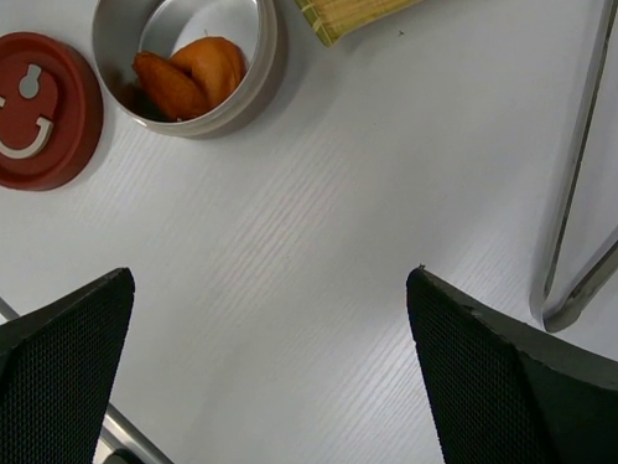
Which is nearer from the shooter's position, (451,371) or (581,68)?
(451,371)

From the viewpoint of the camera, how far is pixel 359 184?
30.9cm

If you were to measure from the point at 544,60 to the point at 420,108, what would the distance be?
7.4 cm

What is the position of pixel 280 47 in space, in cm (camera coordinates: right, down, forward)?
(-1.8, -11.8, 30.6)

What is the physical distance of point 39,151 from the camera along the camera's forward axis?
1.112 ft

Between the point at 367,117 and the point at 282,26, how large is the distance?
8.2 cm

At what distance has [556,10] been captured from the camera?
11.07 inches

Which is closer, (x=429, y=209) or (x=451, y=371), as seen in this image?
(x=451, y=371)

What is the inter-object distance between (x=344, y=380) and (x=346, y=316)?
0.041 metres

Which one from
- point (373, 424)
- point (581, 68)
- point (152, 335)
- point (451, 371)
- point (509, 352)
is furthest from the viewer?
point (152, 335)

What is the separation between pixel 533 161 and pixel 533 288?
0.243 ft

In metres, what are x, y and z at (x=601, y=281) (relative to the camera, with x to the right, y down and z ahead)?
(0.166, 0.028, 0.285)

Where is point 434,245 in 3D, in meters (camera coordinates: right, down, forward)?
(0.076, 0.008, 0.303)

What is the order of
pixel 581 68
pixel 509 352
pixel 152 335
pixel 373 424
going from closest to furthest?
1. pixel 509 352
2. pixel 581 68
3. pixel 373 424
4. pixel 152 335

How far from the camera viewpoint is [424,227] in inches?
11.94

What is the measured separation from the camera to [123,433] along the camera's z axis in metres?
0.354

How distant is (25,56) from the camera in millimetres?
338

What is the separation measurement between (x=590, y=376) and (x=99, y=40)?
301 millimetres

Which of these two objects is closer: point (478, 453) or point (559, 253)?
point (478, 453)

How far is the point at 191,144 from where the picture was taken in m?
0.330

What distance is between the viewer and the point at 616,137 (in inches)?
11.02

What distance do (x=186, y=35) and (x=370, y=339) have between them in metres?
0.236

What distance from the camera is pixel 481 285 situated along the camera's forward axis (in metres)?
0.299
